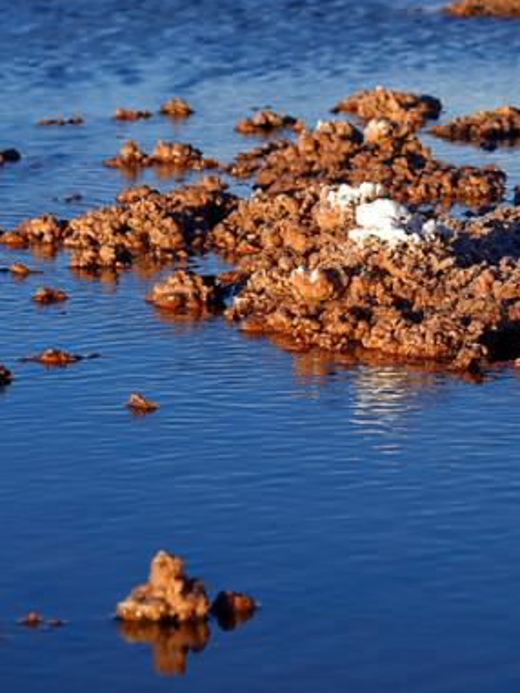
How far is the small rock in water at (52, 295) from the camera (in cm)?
1632.8
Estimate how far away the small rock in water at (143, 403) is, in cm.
1367.2
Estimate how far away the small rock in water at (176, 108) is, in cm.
2418.8
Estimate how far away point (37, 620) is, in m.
10.609
